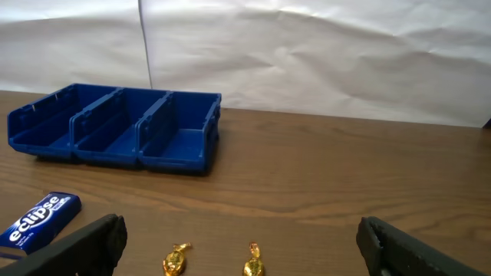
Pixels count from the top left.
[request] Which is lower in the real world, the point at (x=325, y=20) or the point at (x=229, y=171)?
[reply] The point at (x=229, y=171)
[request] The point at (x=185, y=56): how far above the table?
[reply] ~119 millimetres
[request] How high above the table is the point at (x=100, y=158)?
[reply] ~24 millimetres
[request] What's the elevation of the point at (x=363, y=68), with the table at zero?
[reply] ~120 millimetres
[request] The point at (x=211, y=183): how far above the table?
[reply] ~0 millimetres
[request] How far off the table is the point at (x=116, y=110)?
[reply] ~52 millimetres
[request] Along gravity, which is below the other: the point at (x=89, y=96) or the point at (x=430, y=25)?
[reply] The point at (x=89, y=96)
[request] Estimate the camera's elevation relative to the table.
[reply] ~245 millimetres
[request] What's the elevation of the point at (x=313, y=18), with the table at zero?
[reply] ~210 millimetres
